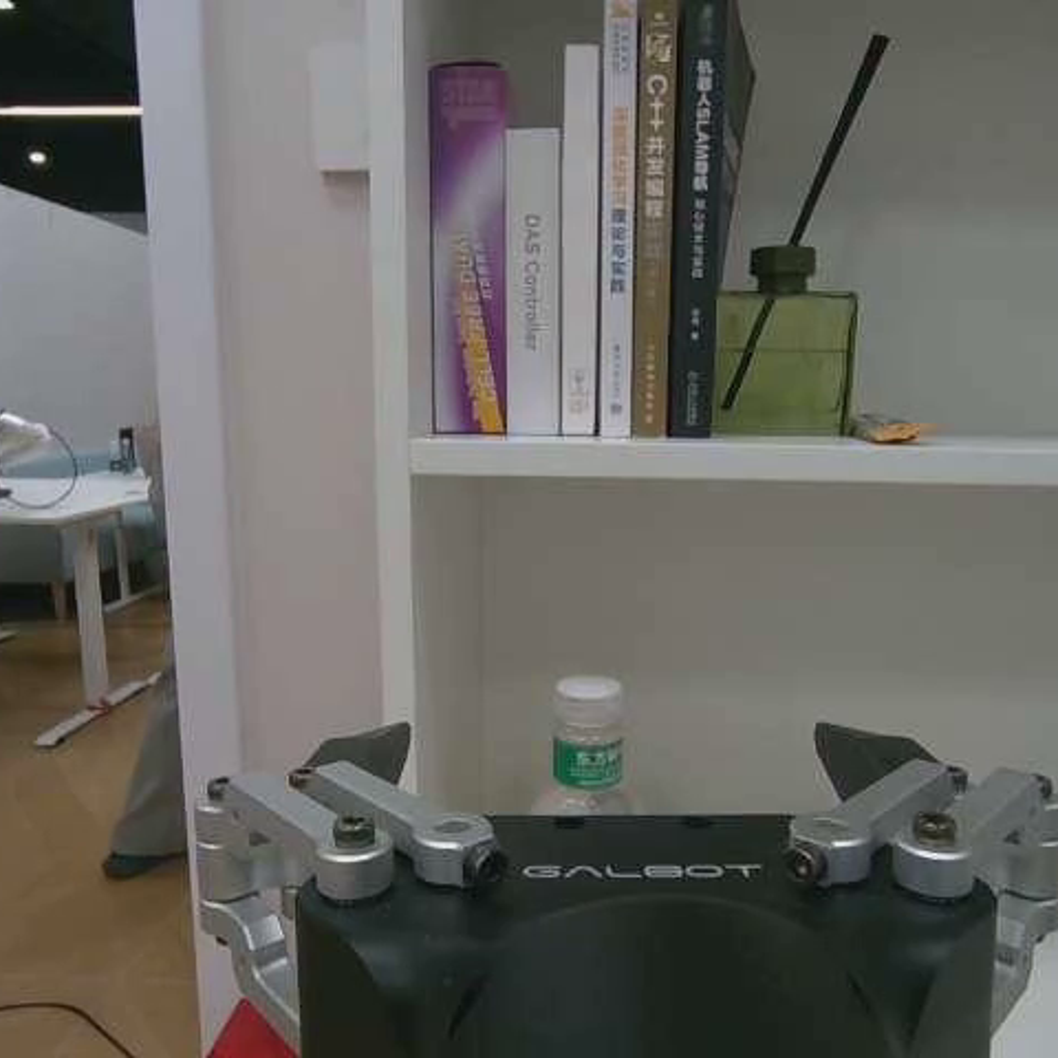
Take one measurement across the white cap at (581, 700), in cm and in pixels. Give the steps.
Real span ≈ 3.8 cm
Edges: (556, 700), (622, 700)
Apparent span = 622 − 556 = 66 px
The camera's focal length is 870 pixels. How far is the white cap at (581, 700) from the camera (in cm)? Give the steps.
Depth = focal length × real span / apparent span = 870 × 3.8 / 66 = 50.1 cm
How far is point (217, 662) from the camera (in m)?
0.727
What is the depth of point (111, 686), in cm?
310.7
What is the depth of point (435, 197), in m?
0.484
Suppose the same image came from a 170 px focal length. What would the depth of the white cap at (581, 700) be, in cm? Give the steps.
Depth = focal length × real span / apparent span = 170 × 3.8 / 66 = 9.8 cm
